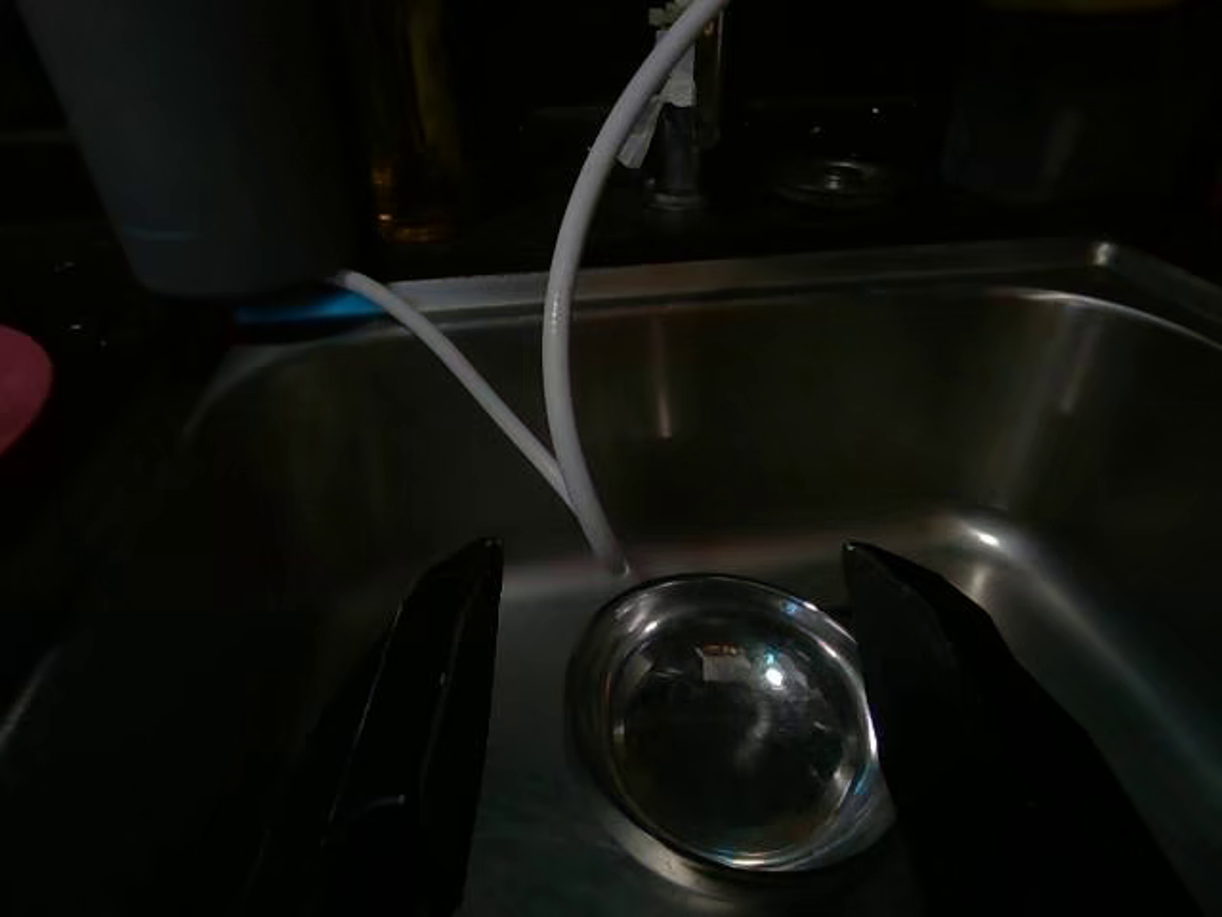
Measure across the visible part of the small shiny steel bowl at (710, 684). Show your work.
Actual size ~ 14.8 cm
Edge pixels: (686, 578), (754, 872)
Apparent size = sqrt((754 - 686)**2 + (872 - 578)**2) = 302 px
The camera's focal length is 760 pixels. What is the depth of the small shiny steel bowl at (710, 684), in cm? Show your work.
Distance from the camera = focal length * actual size / apparent size = 760 * 14.8 / 302 = 37.2 cm
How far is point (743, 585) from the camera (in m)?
0.421
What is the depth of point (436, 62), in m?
0.384
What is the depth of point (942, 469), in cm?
48.0
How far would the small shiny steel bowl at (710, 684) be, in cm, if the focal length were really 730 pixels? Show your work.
Distance from the camera = focal length * actual size / apparent size = 730 * 14.8 / 302 = 35.8 cm
